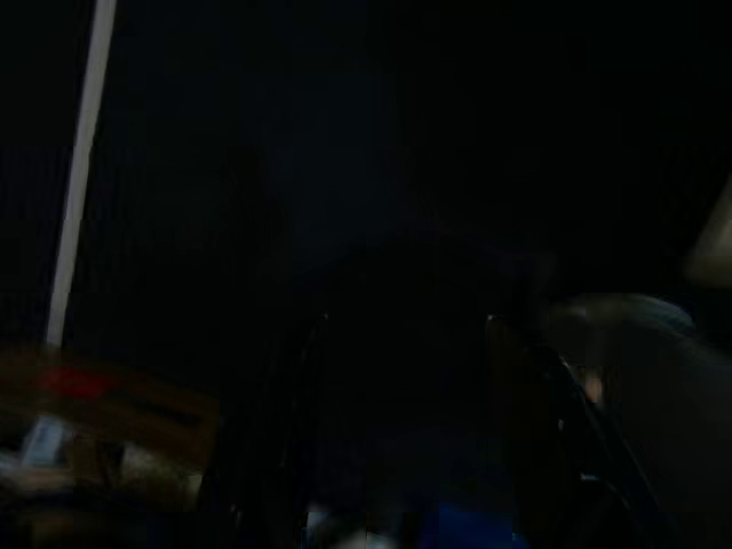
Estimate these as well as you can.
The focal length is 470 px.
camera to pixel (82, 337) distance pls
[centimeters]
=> 59.6 cm
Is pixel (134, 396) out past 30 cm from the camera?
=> yes
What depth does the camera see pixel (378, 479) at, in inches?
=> 22.2 in
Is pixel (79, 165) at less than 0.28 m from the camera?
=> no
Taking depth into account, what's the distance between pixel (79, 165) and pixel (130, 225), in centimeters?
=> 10.0 cm
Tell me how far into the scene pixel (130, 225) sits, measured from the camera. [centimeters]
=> 57.9 cm
